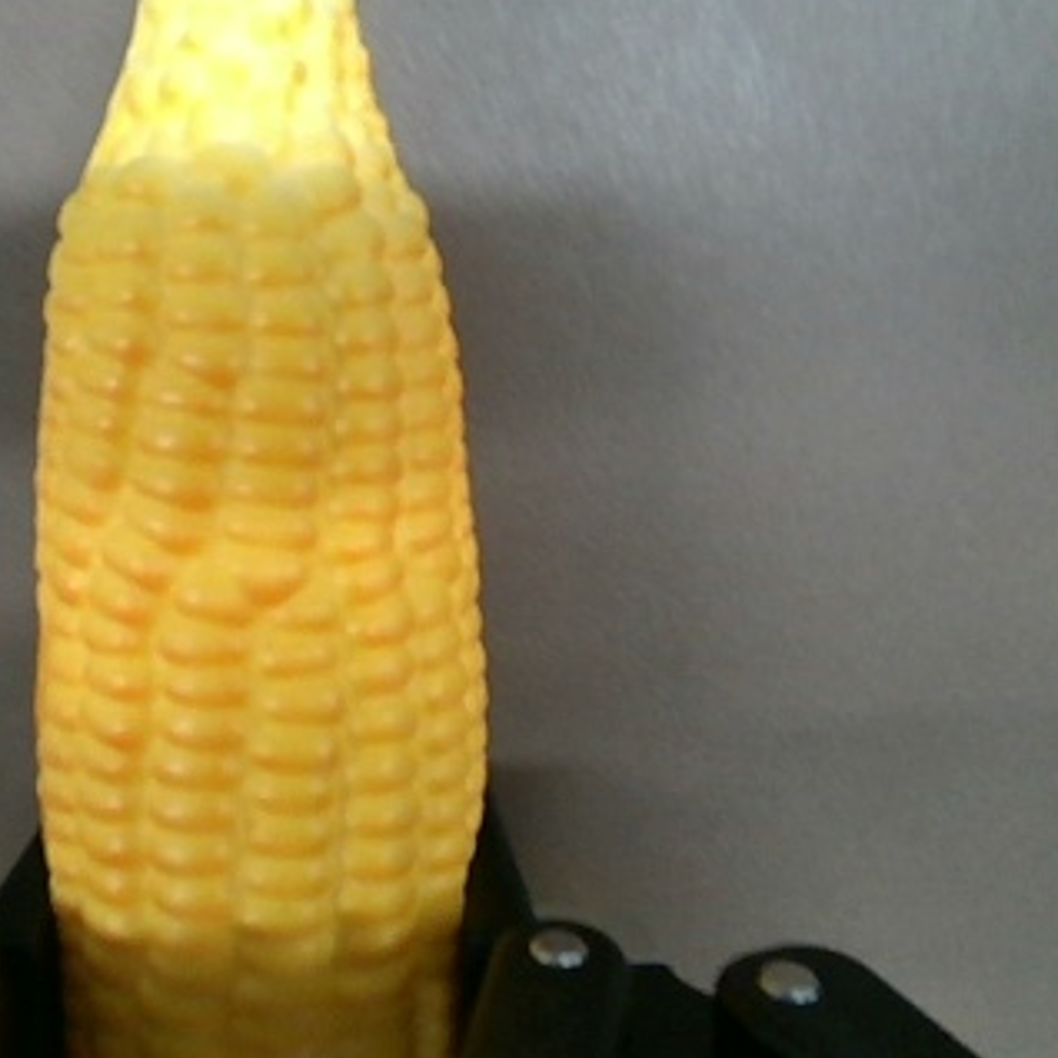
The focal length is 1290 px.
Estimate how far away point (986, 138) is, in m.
0.137
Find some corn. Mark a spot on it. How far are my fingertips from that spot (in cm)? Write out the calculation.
Where the fingertips would meet: at (279, 840), depth ≈ 16.4 cm
Corn: at (264, 700), depth ≈ 11.5 cm
Forward = object depth − fingertip depth = 11.5 − 16.4 = -4.9 cm
Right of the fingertips ≈ 0.2 cm
Down from the fingertips ≈ -3.0 cm
Straight-line distance = √(forward² + right² + down²) = √((-4.9)² + 0.2² + (-3.0)²) = 5.7 cm
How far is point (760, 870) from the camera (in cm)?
15.0
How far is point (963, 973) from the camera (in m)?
0.152
